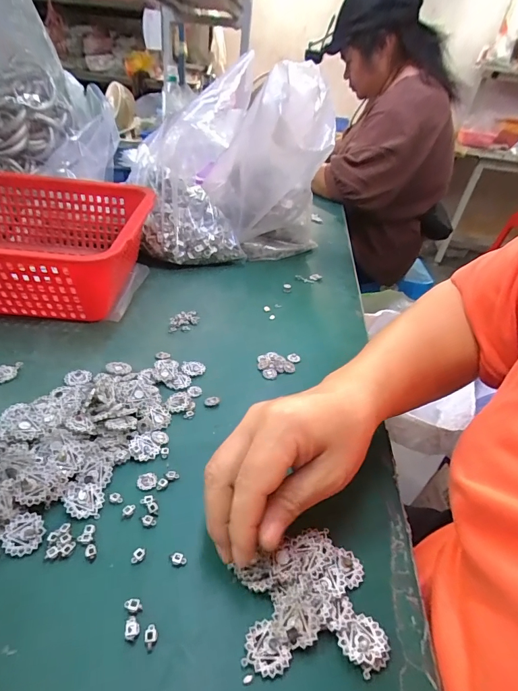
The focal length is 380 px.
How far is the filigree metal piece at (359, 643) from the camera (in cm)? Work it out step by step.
Edges: (346, 623), (385, 667)
True span ≈ 3.0 cm
Apparent span = √((385 − 346)² + (667 − 623)²) = 59 px
Depth = focal length × true span ÷ apparent span = 380 × 3.0 ÷ 59 = 19.3 cm
